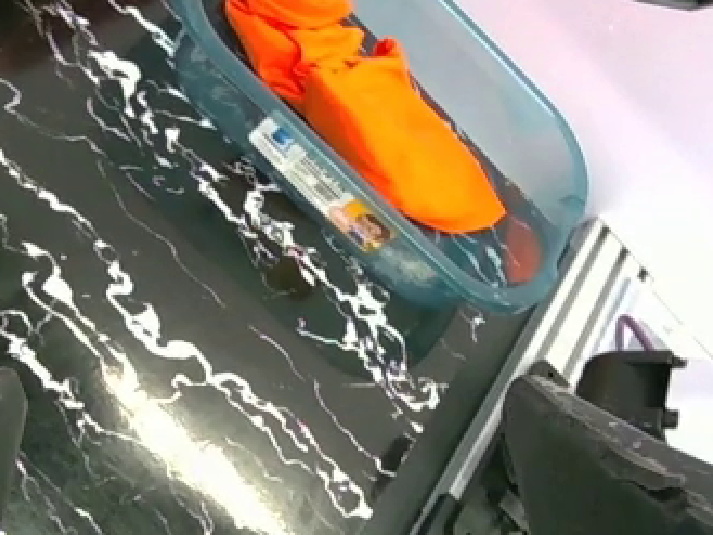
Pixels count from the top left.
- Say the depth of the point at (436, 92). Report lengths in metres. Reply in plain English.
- Measured from the camera, the point at (436, 92) is 0.804 metres away.
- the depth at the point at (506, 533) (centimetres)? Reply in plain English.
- The point at (506, 533) sits 63.0 centimetres from the camera.
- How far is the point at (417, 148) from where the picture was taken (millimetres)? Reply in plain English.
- From the viewpoint of this photo, the point at (417, 148) is 696 millimetres away.
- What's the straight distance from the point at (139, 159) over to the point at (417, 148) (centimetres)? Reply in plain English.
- The distance separating the point at (139, 159) and the point at (417, 148) is roughly 22.9 centimetres.
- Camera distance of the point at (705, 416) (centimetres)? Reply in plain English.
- The camera is separated from the point at (705, 416) by 52.7 centimetres.
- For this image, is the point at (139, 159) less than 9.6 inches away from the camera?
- nope
